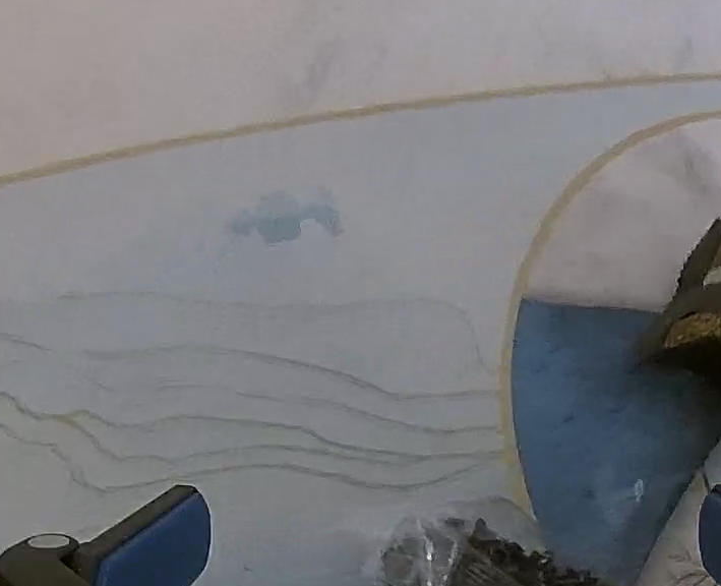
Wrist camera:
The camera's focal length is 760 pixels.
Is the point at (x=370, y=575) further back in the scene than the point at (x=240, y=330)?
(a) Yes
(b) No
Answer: b
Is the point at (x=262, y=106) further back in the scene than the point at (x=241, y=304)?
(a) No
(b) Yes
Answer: b
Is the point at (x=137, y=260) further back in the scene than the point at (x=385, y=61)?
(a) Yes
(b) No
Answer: b
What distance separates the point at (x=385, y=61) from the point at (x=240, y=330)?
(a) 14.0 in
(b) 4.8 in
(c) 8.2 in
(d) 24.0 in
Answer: b
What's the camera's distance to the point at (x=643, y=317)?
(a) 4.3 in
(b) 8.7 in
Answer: b
